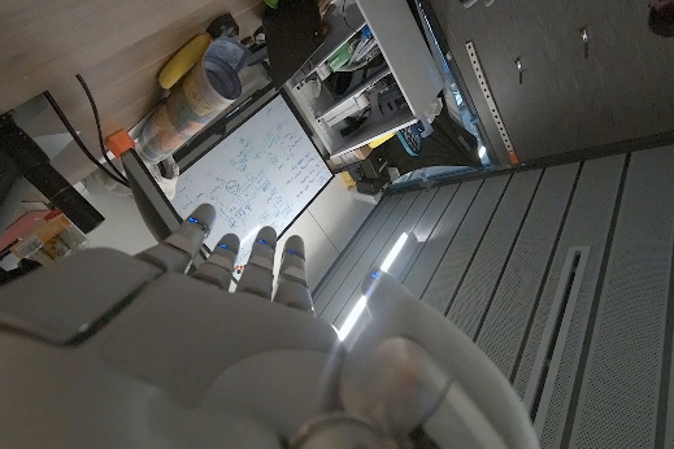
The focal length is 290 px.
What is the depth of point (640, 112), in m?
1.606
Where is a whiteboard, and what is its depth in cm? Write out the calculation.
Pixel: (260, 175)
Edge pixels: (220, 143), (287, 225)
Apparent span = √((287 − 220)² + (225 − 143)²) = 106 px
Real span ≈ 72.4 cm
Depth = focal length × real span / apparent span = 290 × 72.4 / 106 = 198.1 cm
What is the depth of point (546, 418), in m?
1.056
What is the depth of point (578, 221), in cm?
156.4
